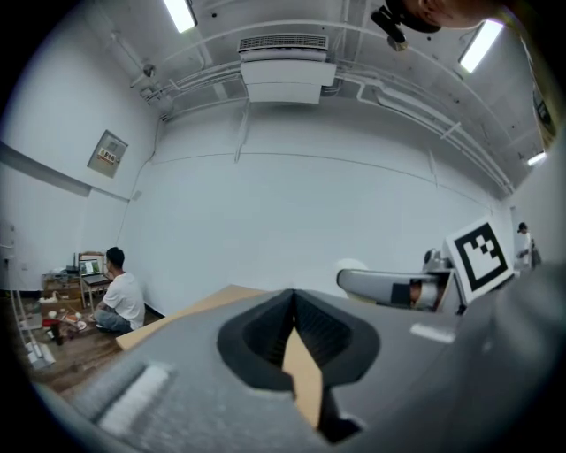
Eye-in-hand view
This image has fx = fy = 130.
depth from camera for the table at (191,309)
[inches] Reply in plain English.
Along the camera's viewing axis, the table at (191,309) is 21.4 in out.
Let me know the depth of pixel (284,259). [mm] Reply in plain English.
From the viewpoint of this photo, pixel (284,259) is 1109 mm away.
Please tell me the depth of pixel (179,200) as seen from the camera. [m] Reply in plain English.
Pixel (179,200) has a depth from the camera of 1.233 m.
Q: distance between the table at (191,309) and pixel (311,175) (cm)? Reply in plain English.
The 3D distance between the table at (191,309) and pixel (311,175) comes to 135.5 cm.
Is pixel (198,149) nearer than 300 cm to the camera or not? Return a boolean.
True
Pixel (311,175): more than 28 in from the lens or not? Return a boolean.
True
